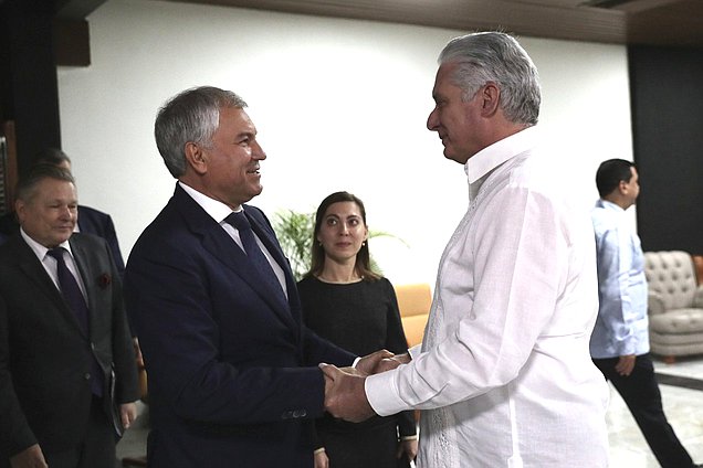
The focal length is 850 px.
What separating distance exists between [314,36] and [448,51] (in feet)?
19.5

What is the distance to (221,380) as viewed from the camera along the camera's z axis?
1842 millimetres

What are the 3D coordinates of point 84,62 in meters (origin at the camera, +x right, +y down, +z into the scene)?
(-2.02, -1.30, 6.45)

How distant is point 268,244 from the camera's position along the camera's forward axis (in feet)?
7.25

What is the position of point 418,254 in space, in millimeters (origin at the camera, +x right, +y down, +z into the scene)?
(644, 197, 8219)

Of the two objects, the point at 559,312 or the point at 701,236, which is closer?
the point at 559,312

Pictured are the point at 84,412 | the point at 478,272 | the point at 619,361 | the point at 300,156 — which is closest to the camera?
the point at 478,272

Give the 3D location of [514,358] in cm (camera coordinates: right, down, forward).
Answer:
(33, 25, 173)

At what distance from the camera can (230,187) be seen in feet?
6.66

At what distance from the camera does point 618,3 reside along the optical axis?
296 inches

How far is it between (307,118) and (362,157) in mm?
648

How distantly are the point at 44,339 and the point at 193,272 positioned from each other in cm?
136

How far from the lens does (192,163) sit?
201cm

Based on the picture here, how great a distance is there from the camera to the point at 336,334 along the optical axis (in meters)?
3.27

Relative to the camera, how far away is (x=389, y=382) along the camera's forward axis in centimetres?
190

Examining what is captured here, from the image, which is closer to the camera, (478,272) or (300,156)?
(478,272)

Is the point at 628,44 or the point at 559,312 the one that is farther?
the point at 628,44

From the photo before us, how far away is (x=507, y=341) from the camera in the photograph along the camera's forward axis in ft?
5.63

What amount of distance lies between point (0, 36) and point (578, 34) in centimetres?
577

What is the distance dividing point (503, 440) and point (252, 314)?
622 mm

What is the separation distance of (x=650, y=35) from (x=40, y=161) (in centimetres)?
724

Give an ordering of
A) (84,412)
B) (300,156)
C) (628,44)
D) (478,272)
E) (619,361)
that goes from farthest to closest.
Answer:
(628,44) → (300,156) → (619,361) → (84,412) → (478,272)

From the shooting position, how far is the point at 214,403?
1.84 meters
